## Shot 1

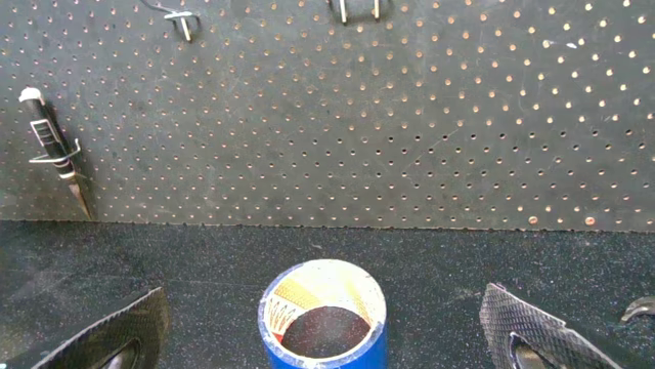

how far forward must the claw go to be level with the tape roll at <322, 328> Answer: 11.1 cm.
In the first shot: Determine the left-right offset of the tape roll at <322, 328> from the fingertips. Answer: 0.5 cm to the left.
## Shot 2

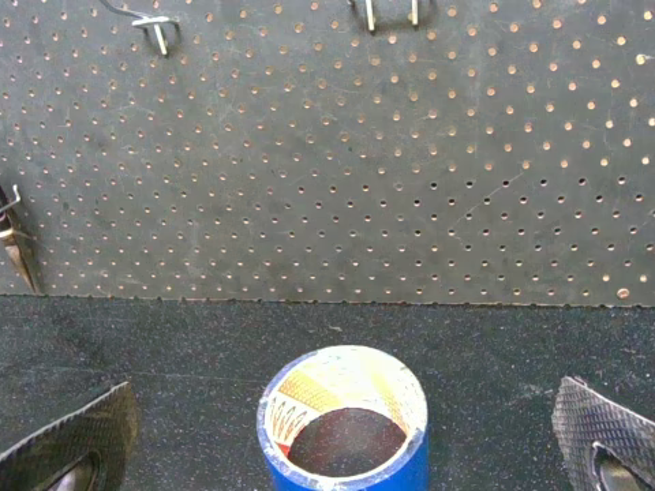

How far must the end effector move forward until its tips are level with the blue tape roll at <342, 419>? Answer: 12.5 cm.
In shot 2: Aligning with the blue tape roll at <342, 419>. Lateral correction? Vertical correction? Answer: 0.5 cm to the left / 15.5 cm down.
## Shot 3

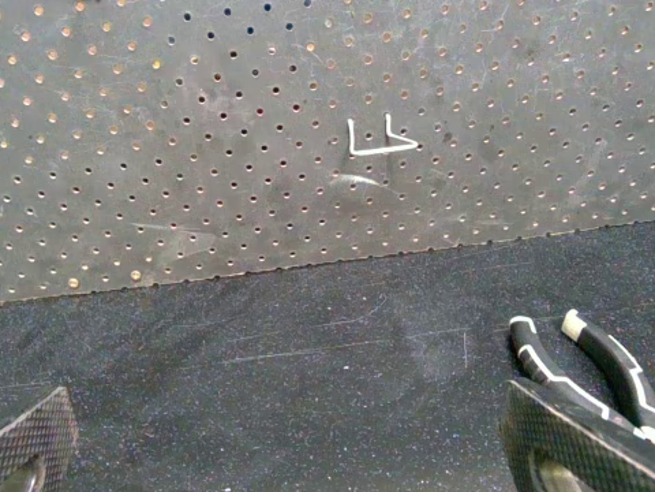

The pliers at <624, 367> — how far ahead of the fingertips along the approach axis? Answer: 13.0 cm.
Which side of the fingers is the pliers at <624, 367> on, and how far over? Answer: 18.6 cm to the right.
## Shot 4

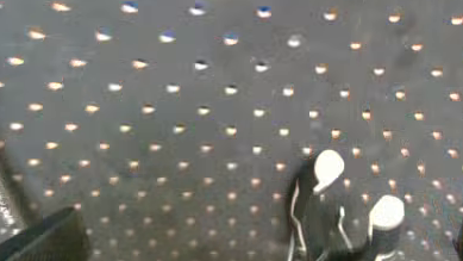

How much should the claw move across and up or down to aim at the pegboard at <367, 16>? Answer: 3.5 cm to the right / 3.3 cm up.
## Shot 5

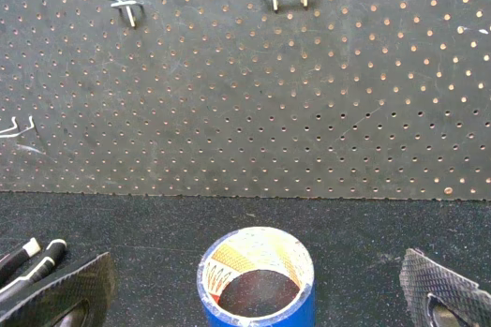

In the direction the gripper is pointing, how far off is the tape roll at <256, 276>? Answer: 12.5 cm.
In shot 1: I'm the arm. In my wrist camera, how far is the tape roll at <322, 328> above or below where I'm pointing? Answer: 15.5 cm down.
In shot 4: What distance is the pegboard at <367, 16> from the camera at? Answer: 14.8 cm.
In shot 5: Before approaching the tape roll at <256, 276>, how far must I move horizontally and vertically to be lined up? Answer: 0.5 cm to the left / 15.4 cm down.
